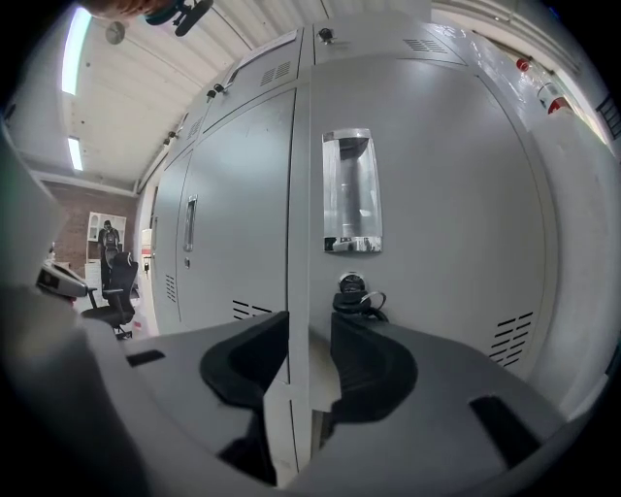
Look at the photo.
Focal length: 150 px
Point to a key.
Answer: (356, 299)
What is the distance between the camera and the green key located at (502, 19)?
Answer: can't see any green key
